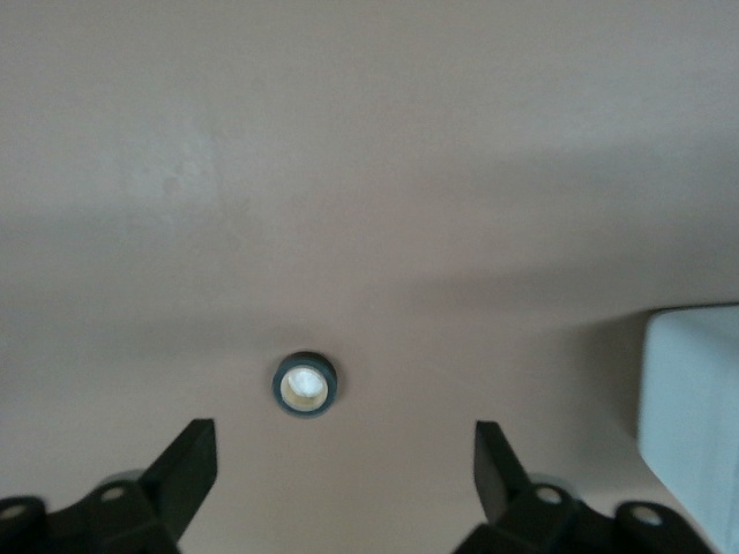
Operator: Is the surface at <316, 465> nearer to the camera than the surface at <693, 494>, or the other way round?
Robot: the surface at <693, 494>
